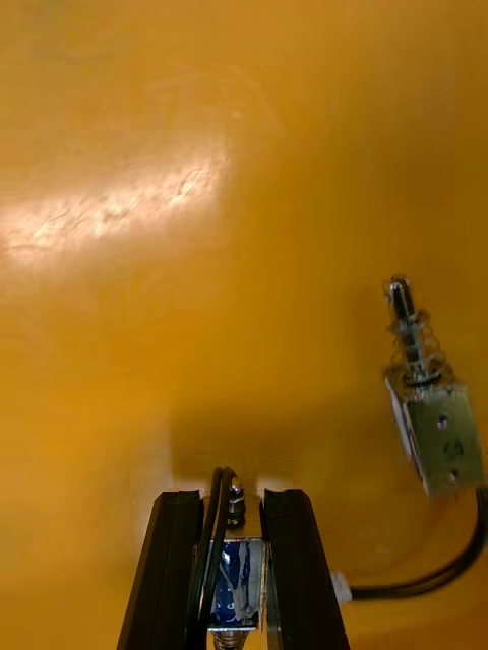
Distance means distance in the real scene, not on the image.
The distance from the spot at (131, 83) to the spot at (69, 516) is 12 centimetres.
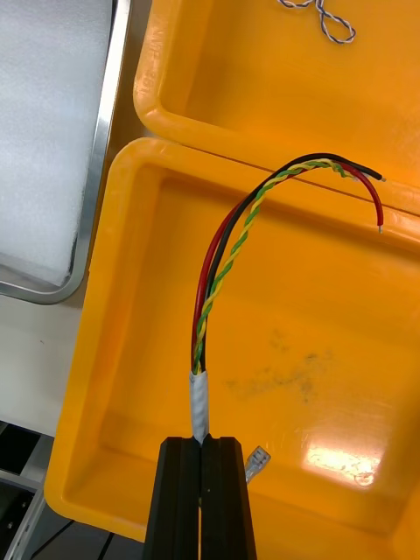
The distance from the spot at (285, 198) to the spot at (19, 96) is 22 centimetres.
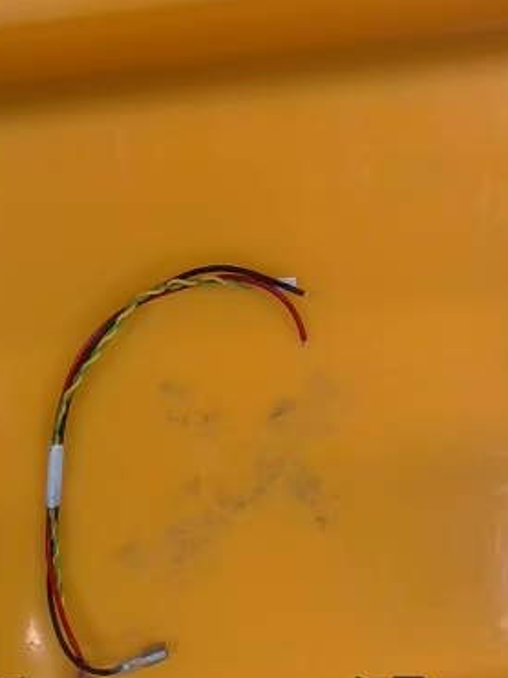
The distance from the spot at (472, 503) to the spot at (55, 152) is 18 centimetres.
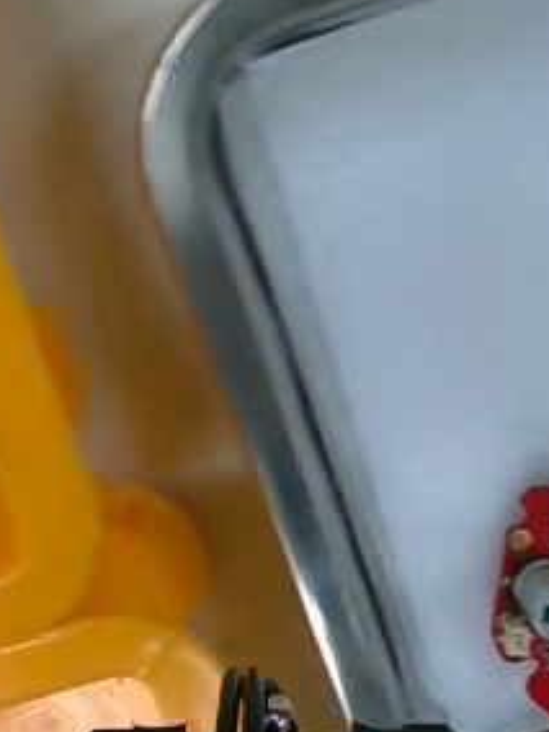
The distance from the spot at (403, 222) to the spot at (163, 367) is 7 centimetres.
